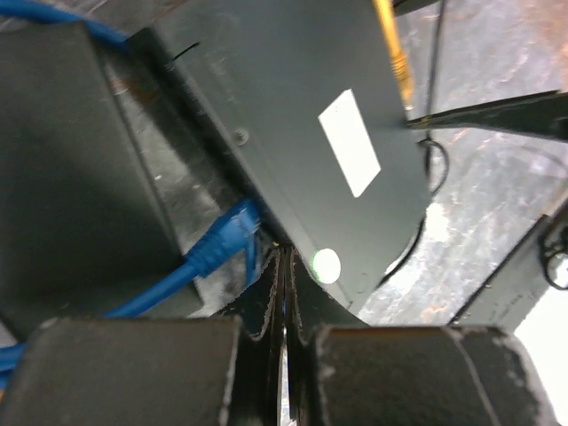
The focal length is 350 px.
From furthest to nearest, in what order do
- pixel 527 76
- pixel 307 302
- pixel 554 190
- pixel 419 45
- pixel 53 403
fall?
pixel 554 190 → pixel 527 76 → pixel 419 45 → pixel 307 302 → pixel 53 403

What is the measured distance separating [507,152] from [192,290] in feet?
0.962

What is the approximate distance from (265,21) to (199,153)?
0.064m

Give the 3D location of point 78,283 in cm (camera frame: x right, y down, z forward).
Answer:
(-6.7, 2.2, 10.9)

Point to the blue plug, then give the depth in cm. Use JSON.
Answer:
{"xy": [222, 241], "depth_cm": 13.2}

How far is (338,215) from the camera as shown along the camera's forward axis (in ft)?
0.528

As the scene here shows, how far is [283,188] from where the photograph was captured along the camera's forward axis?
0.138 meters

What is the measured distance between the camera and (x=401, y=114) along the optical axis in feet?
0.583

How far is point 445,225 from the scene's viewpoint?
0.916ft

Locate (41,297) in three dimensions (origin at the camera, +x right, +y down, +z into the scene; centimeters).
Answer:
(-7.6, 2.5, 10.5)

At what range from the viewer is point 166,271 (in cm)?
12.4

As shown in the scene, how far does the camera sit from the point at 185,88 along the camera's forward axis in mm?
108

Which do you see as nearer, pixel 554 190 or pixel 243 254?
pixel 243 254

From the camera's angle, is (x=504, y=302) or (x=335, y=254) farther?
(x=504, y=302)

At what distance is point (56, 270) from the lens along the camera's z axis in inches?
4.14

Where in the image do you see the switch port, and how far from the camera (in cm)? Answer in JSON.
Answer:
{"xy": [264, 210], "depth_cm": 13.9}

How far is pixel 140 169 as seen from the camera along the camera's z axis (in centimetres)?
11.2

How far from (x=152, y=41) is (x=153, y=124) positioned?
0.048 m

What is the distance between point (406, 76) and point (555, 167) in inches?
11.05
